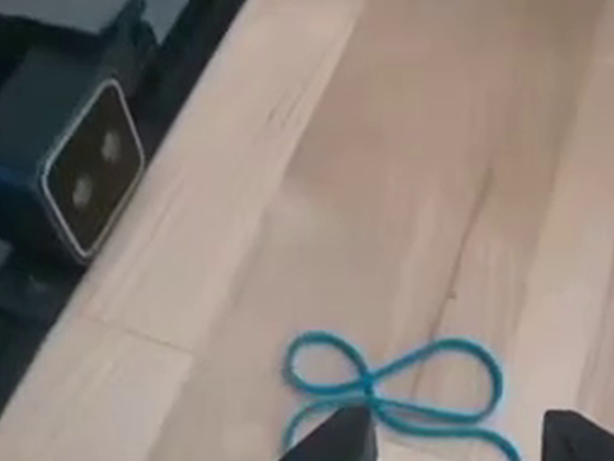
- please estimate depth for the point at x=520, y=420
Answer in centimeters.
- 23.7 centimeters
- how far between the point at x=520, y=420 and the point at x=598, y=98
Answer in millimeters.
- 141 millimeters
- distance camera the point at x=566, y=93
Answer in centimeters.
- 30.8 centimeters
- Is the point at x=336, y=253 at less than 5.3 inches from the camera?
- Nope
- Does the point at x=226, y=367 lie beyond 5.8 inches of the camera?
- Yep
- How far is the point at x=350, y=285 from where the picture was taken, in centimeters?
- 26.0 centimeters
